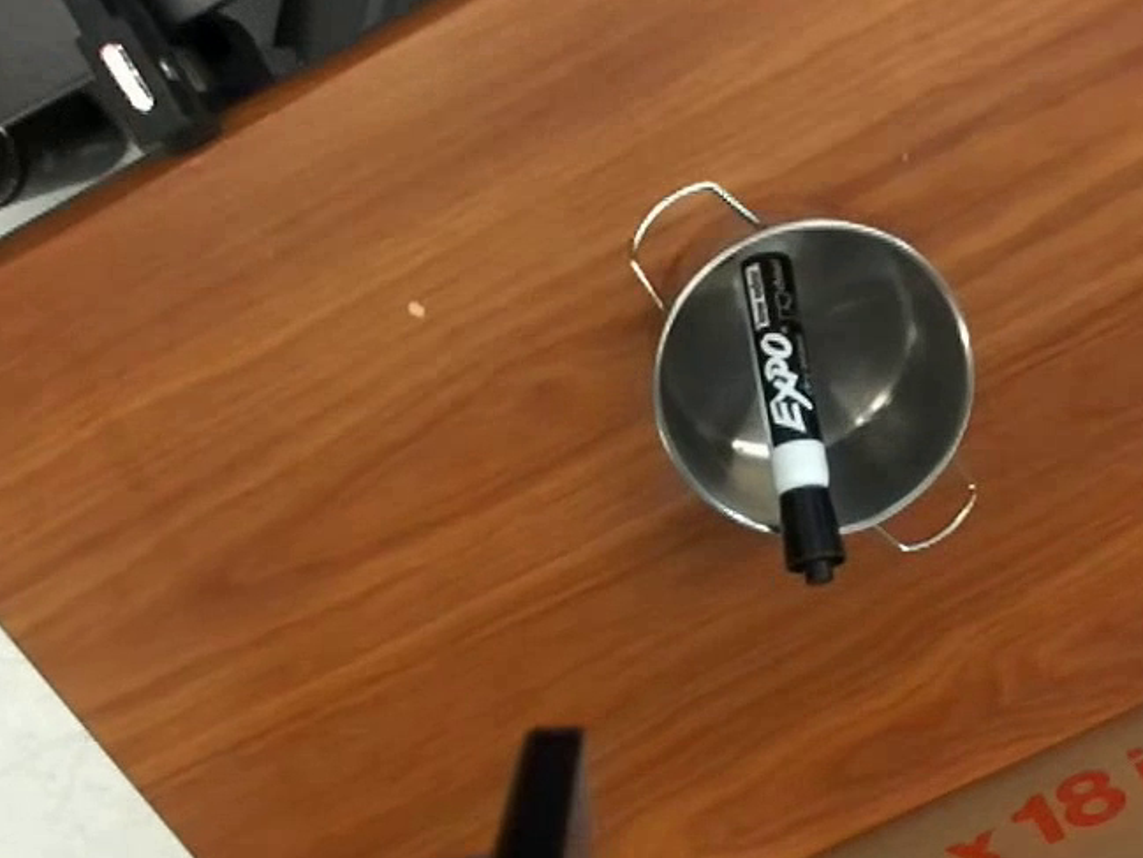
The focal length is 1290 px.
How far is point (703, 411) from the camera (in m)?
0.451
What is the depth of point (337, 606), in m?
0.479
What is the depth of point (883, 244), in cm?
37.4
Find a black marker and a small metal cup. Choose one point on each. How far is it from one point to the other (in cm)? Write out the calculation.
Black marker: pixel (768, 277), depth: about 40.0 cm
Small metal cup: pixel (886, 333), depth: about 43.8 cm
Gap across the image: about 4.2 cm
Depth gap = 43.8 - 40.0 = 3.8 cm
Total distance = sqrt(gap across the image^2 + depth gap^2) = sqrt(4.2^2 + 3.8^2) = 5.7 cm
